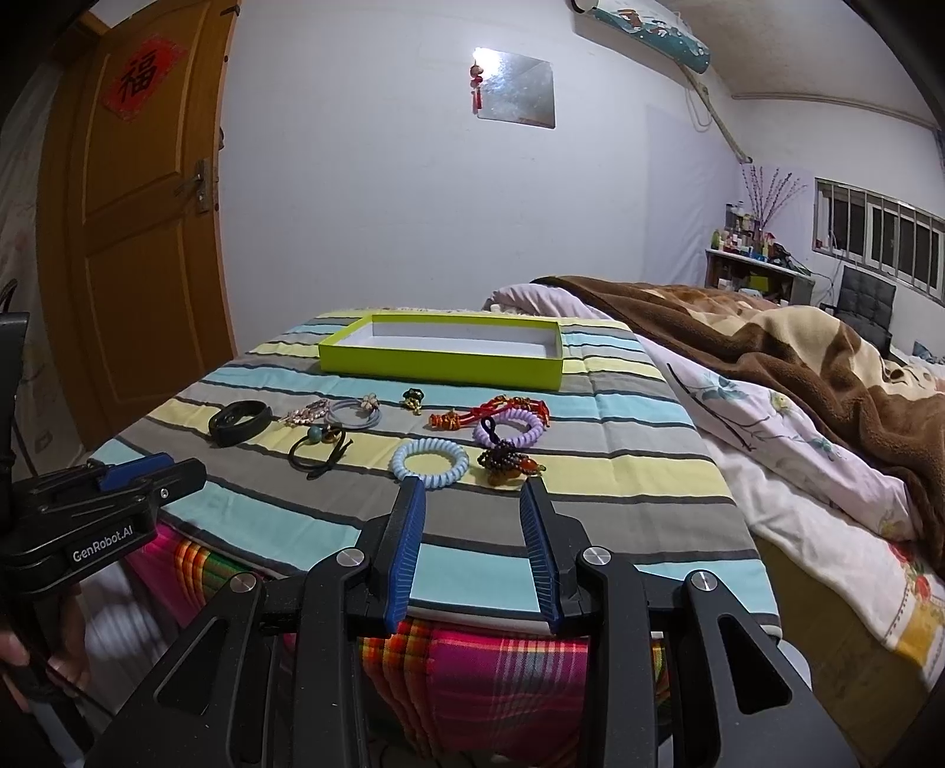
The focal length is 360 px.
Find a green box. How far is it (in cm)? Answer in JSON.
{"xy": [375, 350], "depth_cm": 38.3}
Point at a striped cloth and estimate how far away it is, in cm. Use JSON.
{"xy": [621, 452], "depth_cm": 26.6}
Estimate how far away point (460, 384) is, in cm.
37.8
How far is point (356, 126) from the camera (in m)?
1.10
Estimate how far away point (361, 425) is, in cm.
30.1
